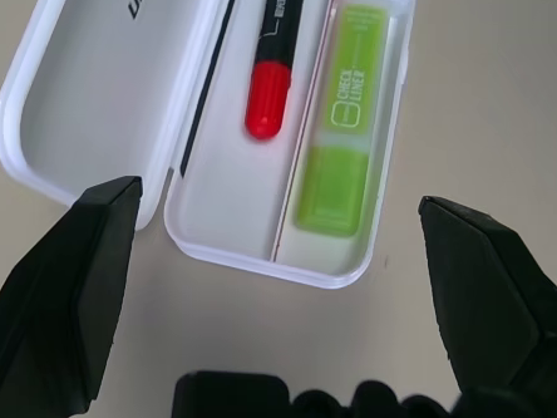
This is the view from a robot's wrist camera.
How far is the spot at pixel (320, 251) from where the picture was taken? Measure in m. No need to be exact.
0.21 m
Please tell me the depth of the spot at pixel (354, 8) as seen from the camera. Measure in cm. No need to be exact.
23 cm
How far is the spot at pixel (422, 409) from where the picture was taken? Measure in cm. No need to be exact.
6 cm
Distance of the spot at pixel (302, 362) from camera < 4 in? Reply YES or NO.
NO
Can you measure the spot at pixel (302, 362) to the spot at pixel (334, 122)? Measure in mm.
100 mm
